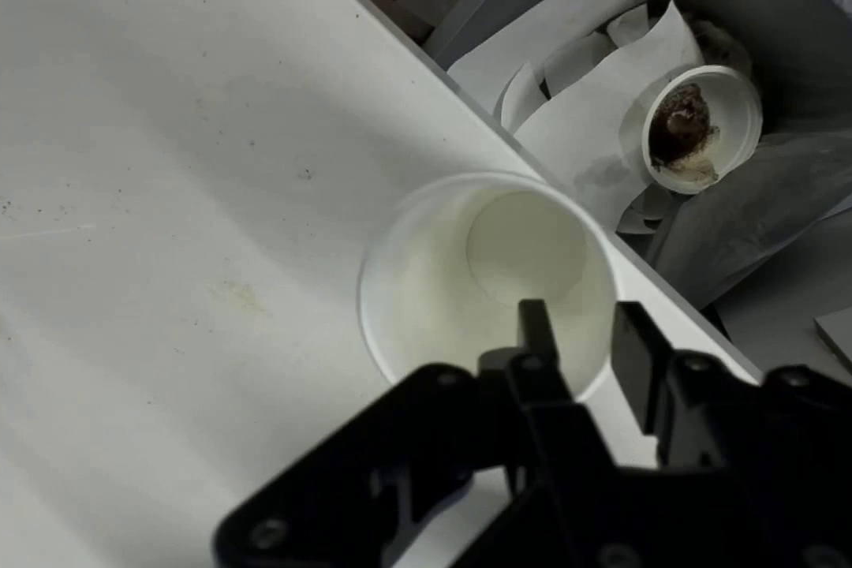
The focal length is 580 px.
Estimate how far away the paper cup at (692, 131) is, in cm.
67.9
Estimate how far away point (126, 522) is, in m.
0.414
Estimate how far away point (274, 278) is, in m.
0.337
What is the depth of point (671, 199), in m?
0.766
